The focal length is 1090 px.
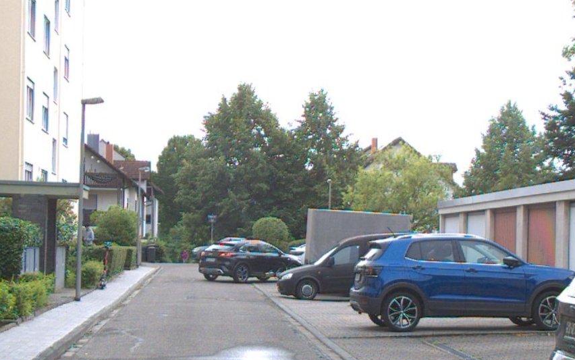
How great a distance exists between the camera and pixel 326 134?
71.9 meters

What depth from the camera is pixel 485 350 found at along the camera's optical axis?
51.0 ft

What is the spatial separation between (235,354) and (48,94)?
95.9ft

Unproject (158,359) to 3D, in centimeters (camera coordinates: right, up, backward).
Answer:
(-166, -219, -1383)

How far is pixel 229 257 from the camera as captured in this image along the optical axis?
3873 centimetres

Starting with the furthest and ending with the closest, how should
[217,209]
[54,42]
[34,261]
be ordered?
1. [217,209]
2. [54,42]
3. [34,261]

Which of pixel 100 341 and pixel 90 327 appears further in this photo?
pixel 90 327

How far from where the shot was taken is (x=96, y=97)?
2521cm

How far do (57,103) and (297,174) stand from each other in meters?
28.8

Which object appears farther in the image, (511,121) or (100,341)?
(511,121)

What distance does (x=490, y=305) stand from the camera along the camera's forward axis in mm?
18534

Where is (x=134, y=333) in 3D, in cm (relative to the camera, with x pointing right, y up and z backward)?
(-249, -239, -1753)

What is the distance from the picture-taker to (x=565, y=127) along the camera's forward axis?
40495 mm

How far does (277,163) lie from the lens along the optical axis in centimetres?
7149

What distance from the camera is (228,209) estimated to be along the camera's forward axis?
2749 inches

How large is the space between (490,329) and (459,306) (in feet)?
2.25

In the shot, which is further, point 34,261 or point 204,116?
point 204,116

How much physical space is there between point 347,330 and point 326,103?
2188 inches

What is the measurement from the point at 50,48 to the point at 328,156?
30860mm

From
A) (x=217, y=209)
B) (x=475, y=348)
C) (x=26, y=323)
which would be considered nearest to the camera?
(x=475, y=348)

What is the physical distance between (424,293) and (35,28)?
24.0 meters

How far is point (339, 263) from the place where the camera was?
30509 millimetres

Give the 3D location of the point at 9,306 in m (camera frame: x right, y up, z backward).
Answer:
(-4.17, -1.81, -16.04)
